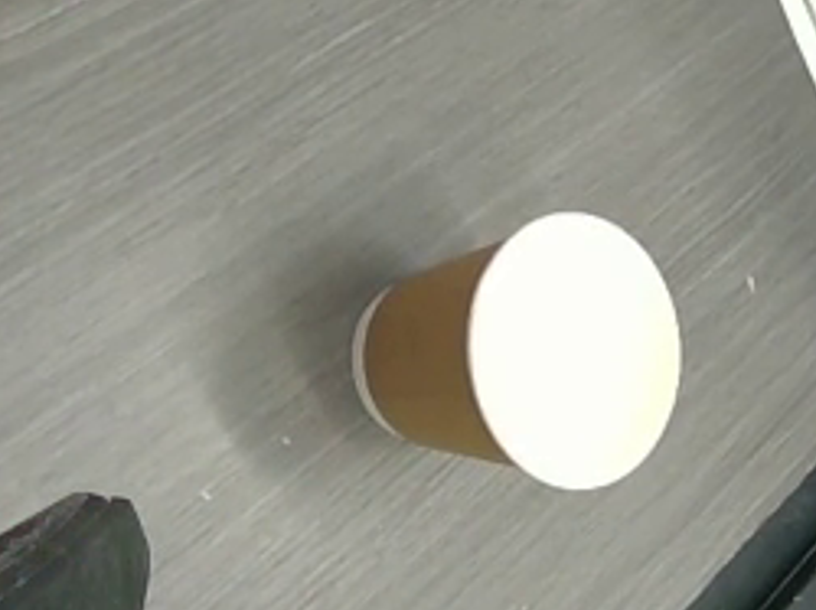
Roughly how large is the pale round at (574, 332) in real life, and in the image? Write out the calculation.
Real size ≈ 8.7 cm
Opposite edges: (574, 213), (574, 487)
Size in pixels = 487 - 213 = 274 px
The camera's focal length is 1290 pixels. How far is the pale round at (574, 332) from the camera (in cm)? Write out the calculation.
Distance from the camera = focal length · real size / size in pixels = 1290 · 8.7 / 274 = 41.0 cm
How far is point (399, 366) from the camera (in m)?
0.430
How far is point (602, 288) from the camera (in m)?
0.417
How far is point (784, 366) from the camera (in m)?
0.615
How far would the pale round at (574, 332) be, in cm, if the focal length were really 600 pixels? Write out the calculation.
Distance from the camera = focal length · real size / size in pixels = 600 · 8.7 / 274 = 19.1 cm
